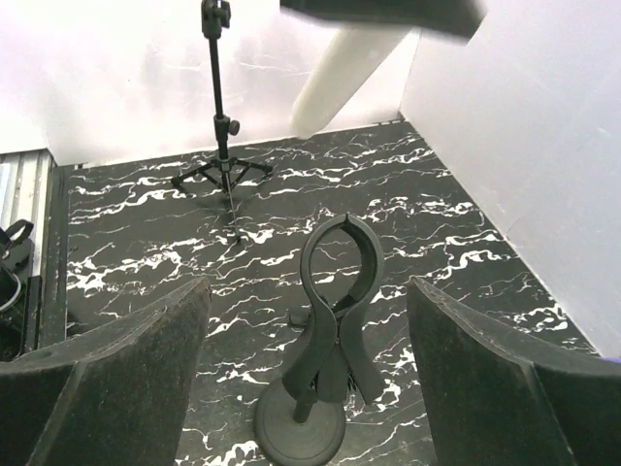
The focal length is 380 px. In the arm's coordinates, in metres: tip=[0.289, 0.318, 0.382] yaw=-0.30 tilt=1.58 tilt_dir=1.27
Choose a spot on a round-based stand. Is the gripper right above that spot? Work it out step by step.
Round-based stand: pixel (289, 444)
Going straight down, the gripper lands at: (296, 352)
Offset right in the picture ≈ 0.013 m
Offset up in the picture ≈ 0.024 m, ignoring height (the point only appears below the landing spot because of the viewpoint)
Picture right, in the arm's axes = (cos(yaw), sin(yaw)) = (cos(-0.30), sin(-0.30)) = (0.955, -0.296)
Picture up, in the arm's axes = (-sin(yaw), cos(yaw)) = (0.296, 0.955)
Move = offset right × picture right + offset up × picture up = 0.013 × (0.955, -0.296) + 0.024 × (0.296, 0.955) = (0.020, 0.019) m
Target = tip + move = (0.289, 0.318) + (0.020, 0.019) = (0.309, 0.337) m
Length of the move = √(0.020² + 0.019²) = 0.028 m
Lined up (within 0.02 m)? 0.028 ≥ 0.02, so no
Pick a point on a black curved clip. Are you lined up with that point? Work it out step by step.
Black curved clip: pixel (328, 359)
Going straight down, the gripper lands at: (296, 352)
Offset right in the picture ≈ 0.017 m
Offset up in the picture ≈ -0.003 m
Picture right, in the arm's axes = (cos(yaw), sin(yaw)) = (cos(-0.30), sin(-0.30)) = (0.955, -0.296)
Picture up, in the arm's axes = (-sin(yaw), cos(yaw)) = (0.296, 0.955)
Move = offset right × picture right + offset up × picture up = 0.017 × (0.955, -0.296) + (-0.003) × (0.296, 0.955) = (0.015, -0.008) m
Target = tip + move = (0.289, 0.318) + (0.015, -0.008) = (0.304, 0.310) m
Length of the move = √(0.015² + (-0.008)²) = 0.017 m
Lined up (within 0.02 m)? 0.017 < 0.02, so yes
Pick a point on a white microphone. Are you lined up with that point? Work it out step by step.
White microphone: pixel (359, 49)
Going straight down, the gripper lands at: (296, 352)
Offset right in the picture ≈ 0.026 m
Offset up in the picture ≈ 0.141 m
Picture right, in the arm's axes = (cos(yaw), sin(yaw)) = (cos(-0.30), sin(-0.30)) = (0.955, -0.296)
Picture up, in the arm's axes = (-sin(yaw), cos(yaw)) = (0.296, 0.955)
Move = offset right × picture right + offset up × picture up = 0.026 × (0.955, -0.296) + 0.141 × (0.296, 0.955) = (0.067, 0.127) m
Target = tip + move = (0.289, 0.318) + (0.067, 0.127) = (0.356, 0.445) m
Length of the move = √(0.067² + 0.127²) = 0.144 m
Lined up (within 0.02 m)? 0.144 ≥ 0.02, so no
